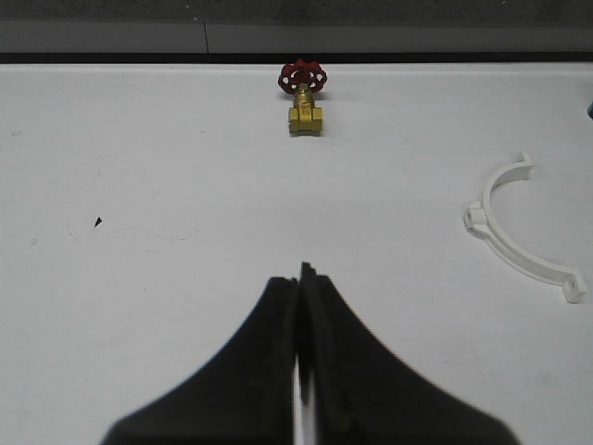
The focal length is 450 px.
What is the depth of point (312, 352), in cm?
8.8
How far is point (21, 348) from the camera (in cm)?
32.4
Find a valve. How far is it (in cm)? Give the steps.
Pixel: (301, 79)
Opposite edges: (302, 60), (302, 132)
Size in pixels = 132 - 60 = 72 px
True size: about 7.5 cm
Distance from the camera = focal length * true size / size in pixels = 450 * 7.5 / 72 = 46.9 cm
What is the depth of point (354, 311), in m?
0.347
